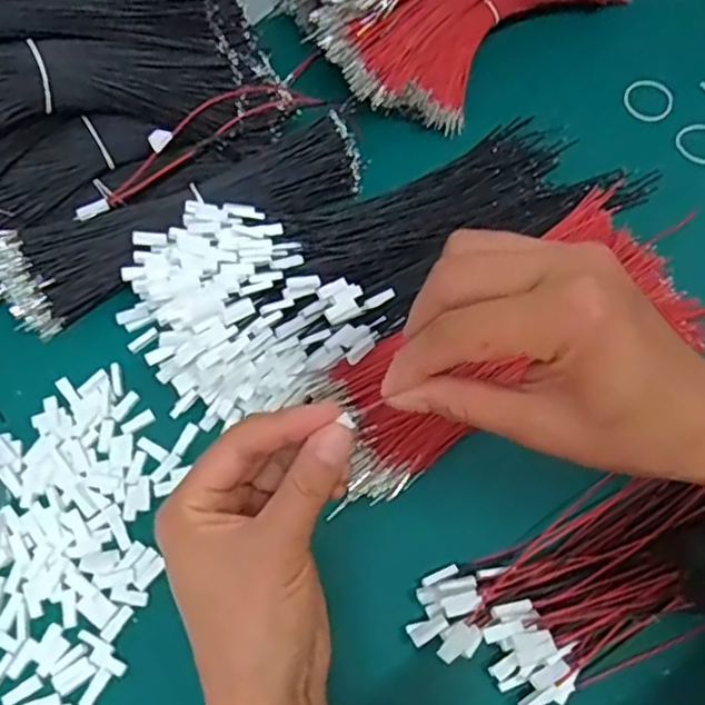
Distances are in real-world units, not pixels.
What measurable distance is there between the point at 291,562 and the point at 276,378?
0.473ft

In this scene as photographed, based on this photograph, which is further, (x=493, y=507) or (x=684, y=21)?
(x=684, y=21)

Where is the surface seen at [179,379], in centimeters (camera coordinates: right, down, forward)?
(-10.0, 1.6, 41.0)

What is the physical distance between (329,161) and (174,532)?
26.8 centimetres

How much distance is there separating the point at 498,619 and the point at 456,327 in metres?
0.18

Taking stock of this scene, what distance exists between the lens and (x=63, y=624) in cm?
36.9

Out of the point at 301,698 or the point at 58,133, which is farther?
the point at 58,133

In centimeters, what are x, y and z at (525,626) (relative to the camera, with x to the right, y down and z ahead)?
(8.5, 13.4, 34.7)

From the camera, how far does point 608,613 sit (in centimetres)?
35.6

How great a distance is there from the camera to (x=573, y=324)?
228mm

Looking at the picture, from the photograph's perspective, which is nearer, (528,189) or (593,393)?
(593,393)

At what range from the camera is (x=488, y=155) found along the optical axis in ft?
1.55

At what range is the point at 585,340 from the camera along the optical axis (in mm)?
229

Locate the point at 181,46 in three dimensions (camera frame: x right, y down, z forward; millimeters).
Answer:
(-105, -188, 434)

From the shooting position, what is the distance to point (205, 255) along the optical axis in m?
0.42

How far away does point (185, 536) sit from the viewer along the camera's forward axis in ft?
0.92

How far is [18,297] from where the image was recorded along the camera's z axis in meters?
0.42

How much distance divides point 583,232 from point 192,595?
0.32 metres

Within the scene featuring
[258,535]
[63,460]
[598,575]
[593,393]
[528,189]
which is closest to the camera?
[593,393]

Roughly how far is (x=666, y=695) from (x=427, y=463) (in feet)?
0.52

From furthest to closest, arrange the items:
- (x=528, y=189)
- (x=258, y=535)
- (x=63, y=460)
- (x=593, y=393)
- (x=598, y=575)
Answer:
1. (x=528, y=189)
2. (x=63, y=460)
3. (x=598, y=575)
4. (x=258, y=535)
5. (x=593, y=393)

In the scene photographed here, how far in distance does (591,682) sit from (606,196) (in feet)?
0.96

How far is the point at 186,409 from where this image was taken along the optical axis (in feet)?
1.34
